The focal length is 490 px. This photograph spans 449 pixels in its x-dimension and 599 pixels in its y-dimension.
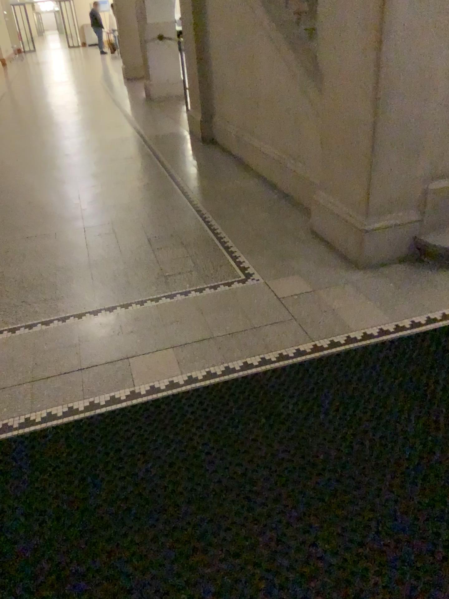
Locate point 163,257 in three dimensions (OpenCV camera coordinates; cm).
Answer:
(-37, -22, 302)

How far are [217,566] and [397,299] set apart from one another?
5.01ft

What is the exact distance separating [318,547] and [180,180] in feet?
11.3

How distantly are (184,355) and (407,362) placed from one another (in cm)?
92

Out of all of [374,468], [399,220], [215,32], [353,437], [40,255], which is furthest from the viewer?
[215,32]

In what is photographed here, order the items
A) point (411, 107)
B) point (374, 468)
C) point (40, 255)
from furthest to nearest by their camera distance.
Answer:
point (40, 255), point (411, 107), point (374, 468)

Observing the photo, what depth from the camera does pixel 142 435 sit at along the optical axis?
177cm

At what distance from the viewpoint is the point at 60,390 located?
2008mm

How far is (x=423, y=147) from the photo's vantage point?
2504mm

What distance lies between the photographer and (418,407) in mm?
1777

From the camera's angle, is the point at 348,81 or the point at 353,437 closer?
the point at 353,437

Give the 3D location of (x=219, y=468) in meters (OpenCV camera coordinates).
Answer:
(-0.01, 0.57, 1.61)

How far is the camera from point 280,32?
3352 mm

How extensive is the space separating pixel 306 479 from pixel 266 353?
660 millimetres

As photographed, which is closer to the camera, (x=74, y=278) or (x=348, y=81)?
(x=348, y=81)

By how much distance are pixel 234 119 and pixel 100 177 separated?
4.51ft

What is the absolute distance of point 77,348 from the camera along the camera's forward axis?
7.39ft

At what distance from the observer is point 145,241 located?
325cm

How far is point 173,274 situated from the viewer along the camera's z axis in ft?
9.27

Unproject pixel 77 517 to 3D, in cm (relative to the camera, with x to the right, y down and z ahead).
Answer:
(-44, 68, 150)

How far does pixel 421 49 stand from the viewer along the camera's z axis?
2.26 metres

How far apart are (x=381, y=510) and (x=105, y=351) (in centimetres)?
131

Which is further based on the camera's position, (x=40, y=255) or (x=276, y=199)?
(x=276, y=199)
